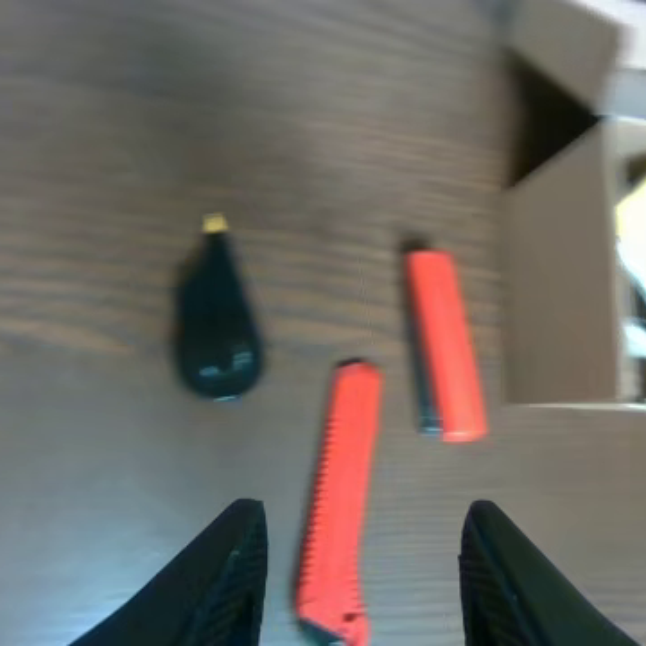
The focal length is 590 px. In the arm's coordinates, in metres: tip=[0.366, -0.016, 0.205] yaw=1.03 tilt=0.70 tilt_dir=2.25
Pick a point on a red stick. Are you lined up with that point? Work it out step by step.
Red stick: pixel (341, 494)
Spot straight below the gripper: (241, 468)
Offset right in the image ≈ 0.052 m
Offset up in the image ≈ -0.013 m
Image right, in the arm's axes = (cos(yaw), sin(yaw)) = (cos(1.03), sin(1.03)) = (0.515, 0.857)
Image up, in the arm's axes = (-sin(yaw), cos(yaw)) = (-0.857, 0.515)
Move = offset right × image right + offset up × image up = 0.052 × (0.515, 0.857) + (-0.013) × (-0.857, 0.515) = (0.038, 0.038) m
Target = tip + move = (0.366, -0.016) + (0.038, 0.038) = (0.404, 0.022) m
Length of the move = √(0.038² + 0.038²) = 0.054 m
Lined up (within 0.02 m)? 0.054 ≥ 0.02, so no
